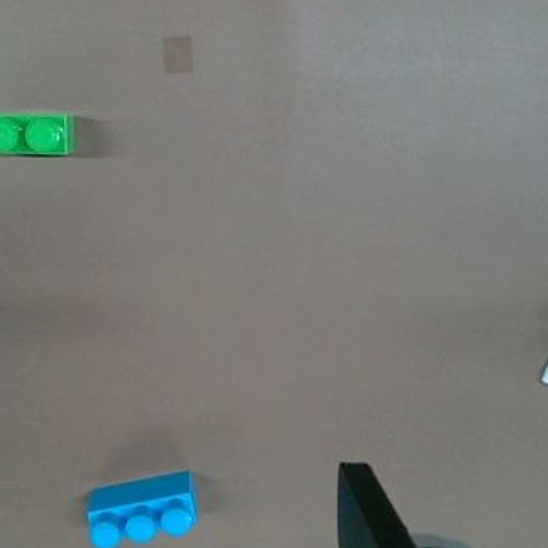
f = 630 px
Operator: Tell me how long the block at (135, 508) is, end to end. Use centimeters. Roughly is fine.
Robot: 10
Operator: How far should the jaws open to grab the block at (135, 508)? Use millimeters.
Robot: 52
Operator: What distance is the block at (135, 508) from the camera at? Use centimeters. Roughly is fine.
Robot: 55
